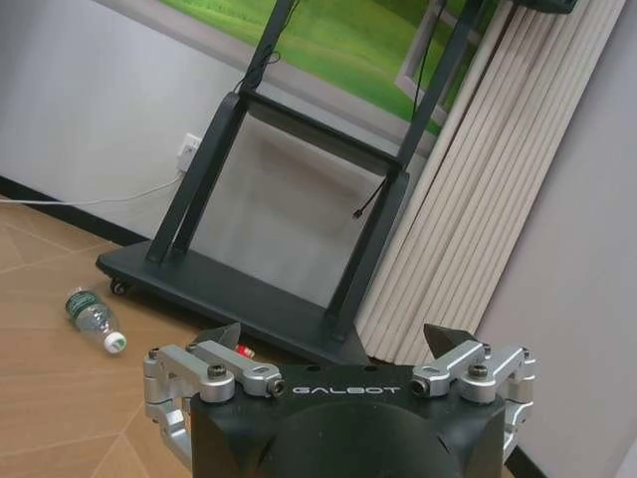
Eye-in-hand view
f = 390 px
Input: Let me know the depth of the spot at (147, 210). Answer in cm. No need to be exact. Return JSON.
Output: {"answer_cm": 130}
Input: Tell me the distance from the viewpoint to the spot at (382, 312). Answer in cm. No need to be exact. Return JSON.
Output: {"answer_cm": 124}
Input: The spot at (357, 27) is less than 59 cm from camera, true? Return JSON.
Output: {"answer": false}
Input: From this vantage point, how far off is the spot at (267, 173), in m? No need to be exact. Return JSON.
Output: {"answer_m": 1.31}
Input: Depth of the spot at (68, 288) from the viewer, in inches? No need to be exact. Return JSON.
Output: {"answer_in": 34}
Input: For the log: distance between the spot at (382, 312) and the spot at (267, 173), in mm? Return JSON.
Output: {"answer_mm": 592}
